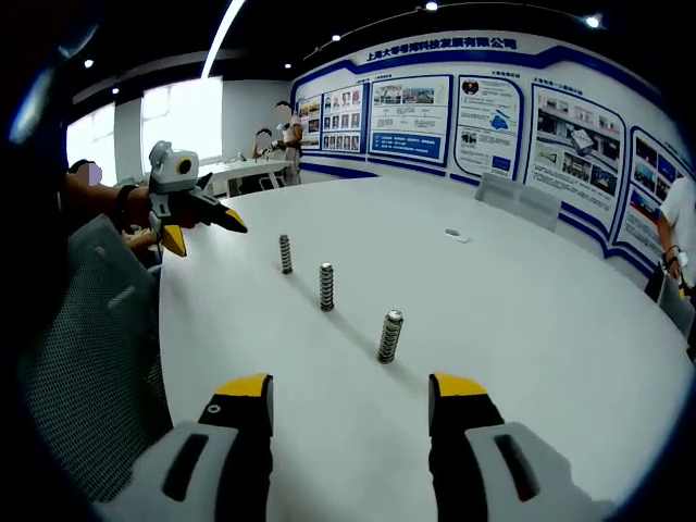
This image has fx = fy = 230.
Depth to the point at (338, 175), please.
342.1 centimeters
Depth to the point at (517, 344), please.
21.7 centimeters
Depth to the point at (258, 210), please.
60.8 centimeters
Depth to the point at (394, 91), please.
211.0 centimeters
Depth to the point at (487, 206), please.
86.7 centimeters
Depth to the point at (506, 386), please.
17.0 centimeters
